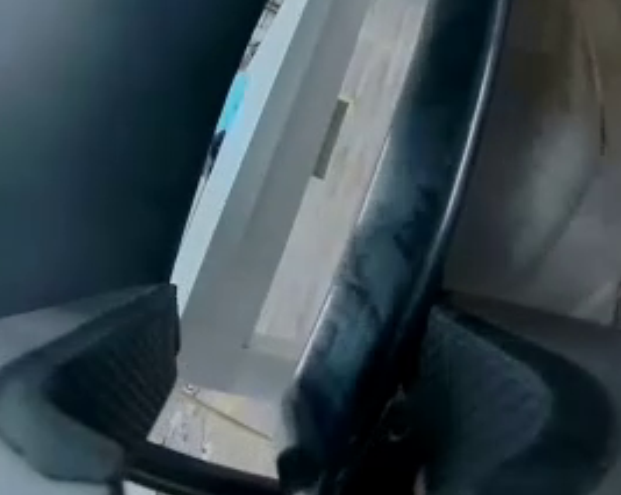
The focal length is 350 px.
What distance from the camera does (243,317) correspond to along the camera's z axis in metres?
0.340

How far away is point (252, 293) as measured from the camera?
0.338 m

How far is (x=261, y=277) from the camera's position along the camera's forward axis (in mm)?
336

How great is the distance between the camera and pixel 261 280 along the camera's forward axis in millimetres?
338

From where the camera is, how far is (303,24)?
26.3 cm
